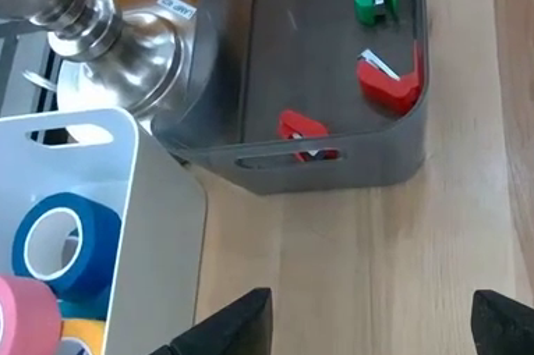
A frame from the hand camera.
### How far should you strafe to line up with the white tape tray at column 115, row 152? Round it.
0.15 metres left

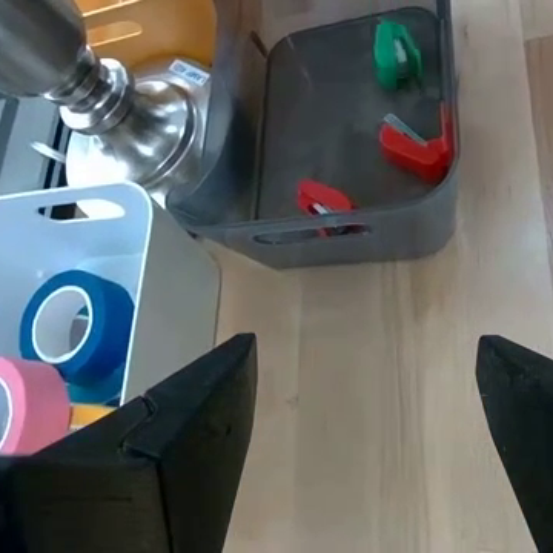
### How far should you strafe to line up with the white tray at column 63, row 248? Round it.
0.18 metres left

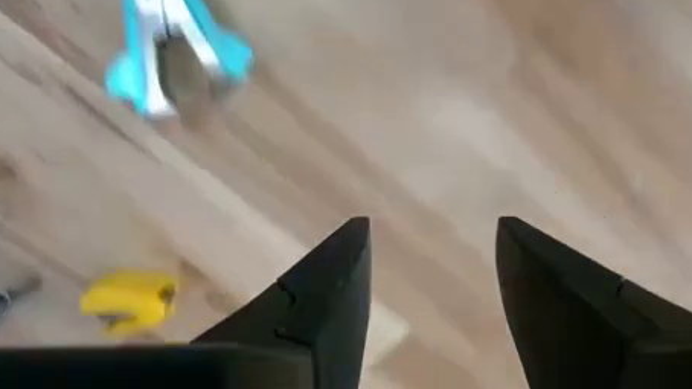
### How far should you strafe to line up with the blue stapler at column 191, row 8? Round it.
0.09 metres left

